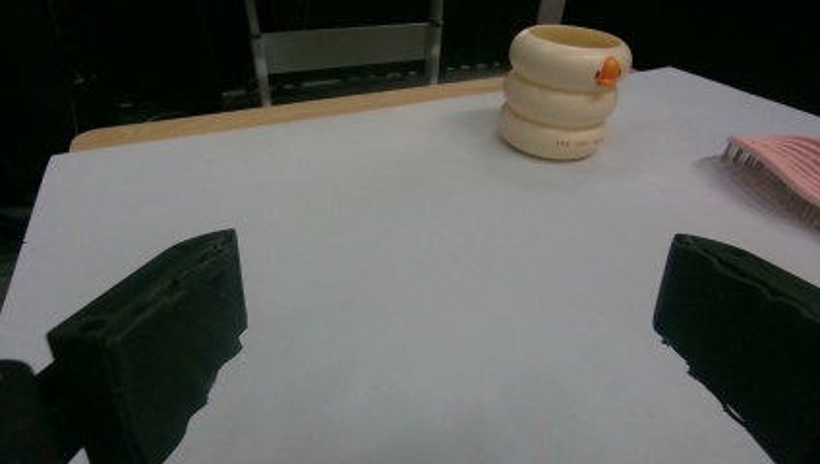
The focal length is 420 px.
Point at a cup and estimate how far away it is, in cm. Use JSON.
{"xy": [571, 60], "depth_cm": 33.1}
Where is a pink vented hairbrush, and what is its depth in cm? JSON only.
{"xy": [776, 159], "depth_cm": 35.6}
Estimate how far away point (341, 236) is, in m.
0.28
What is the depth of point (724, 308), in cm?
7.4
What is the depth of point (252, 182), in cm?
33.1
